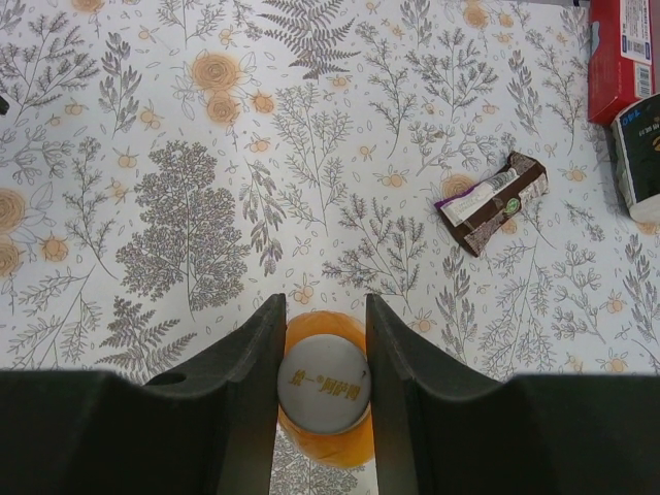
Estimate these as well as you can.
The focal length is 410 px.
[request] The orange bottle seen at 332,452 — depth?
(A) 13 cm (B) 27 cm
[reply] A
[request] Where along the depth axis is the white cap seen at 322,385, counting from the camera?
(A) 12 cm (B) 24 cm (C) 48 cm
[reply] A
[request] What depth does the camera see the brown wrapper seen at 490,202 at?
(A) 37 cm (B) 85 cm (C) 56 cm
[reply] A
[request] i need the depth for the point at 27,67
(A) 36 cm (B) 74 cm
[reply] A
